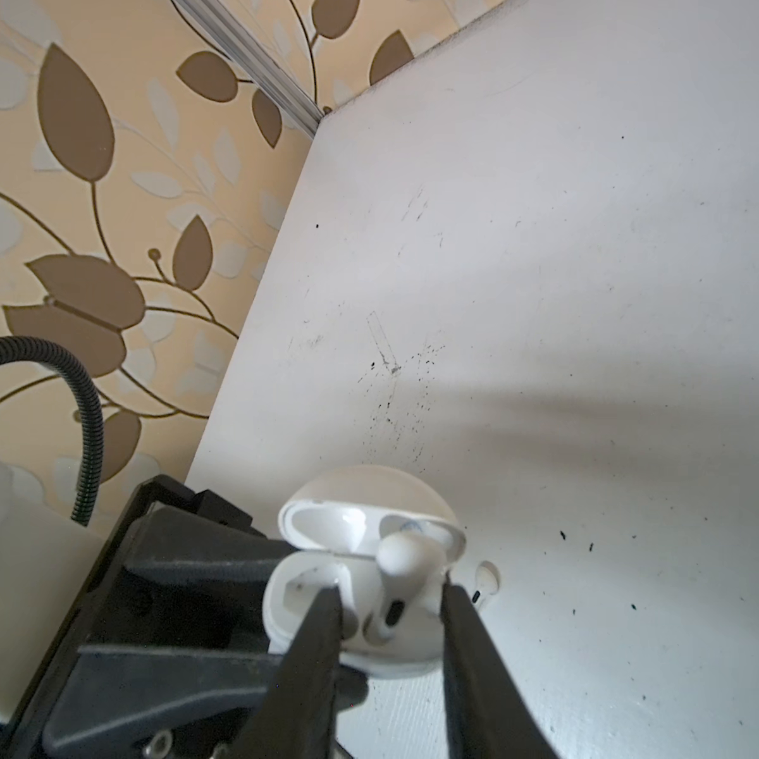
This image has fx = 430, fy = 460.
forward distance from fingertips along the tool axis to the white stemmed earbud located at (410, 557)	9 millimeters.
